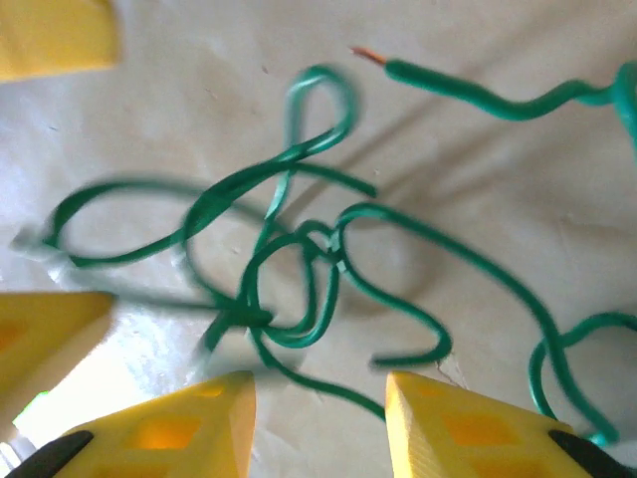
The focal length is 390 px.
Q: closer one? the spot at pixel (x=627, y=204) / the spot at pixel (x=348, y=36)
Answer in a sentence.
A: From the camera's viewpoint, the closer of the spot at pixel (x=627, y=204) and the spot at pixel (x=348, y=36) is the spot at pixel (x=627, y=204).
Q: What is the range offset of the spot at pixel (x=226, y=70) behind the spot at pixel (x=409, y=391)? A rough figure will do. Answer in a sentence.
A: The spot at pixel (x=226, y=70) sits deeper in the scene than the spot at pixel (x=409, y=391), by 4 cm.
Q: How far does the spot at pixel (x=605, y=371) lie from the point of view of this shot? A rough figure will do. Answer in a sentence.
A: The spot at pixel (x=605, y=371) has a depth from the camera of 8 cm.
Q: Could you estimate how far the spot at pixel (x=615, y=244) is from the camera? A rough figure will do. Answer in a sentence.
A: The spot at pixel (x=615, y=244) is at a depth of 8 cm.
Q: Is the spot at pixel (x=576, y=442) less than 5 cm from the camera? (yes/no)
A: No
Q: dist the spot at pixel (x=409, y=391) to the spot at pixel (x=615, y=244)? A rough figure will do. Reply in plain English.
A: Straight-line distance, the spot at pixel (x=409, y=391) to the spot at pixel (x=615, y=244): 5 cm.
